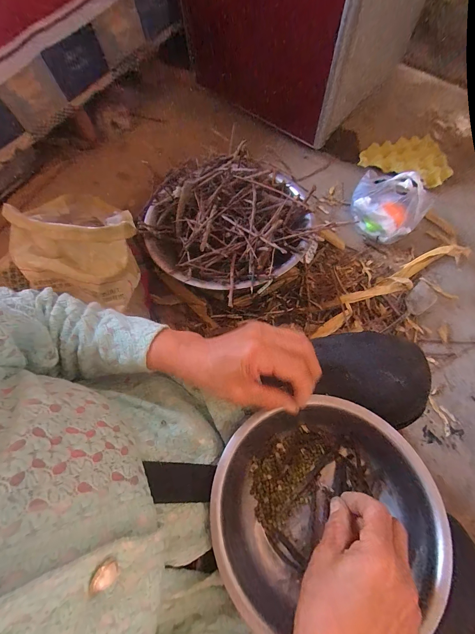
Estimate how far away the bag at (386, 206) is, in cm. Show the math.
Opposite edges: (350, 206), (430, 206)
Physical size ~ 20.9 cm
Size in pixels = 430 - 350 = 80 px
Focal length ~ 290 px
Depth = focal length * physical size / size in pixels = 290 * 20.9 / 80 = 75.8 cm
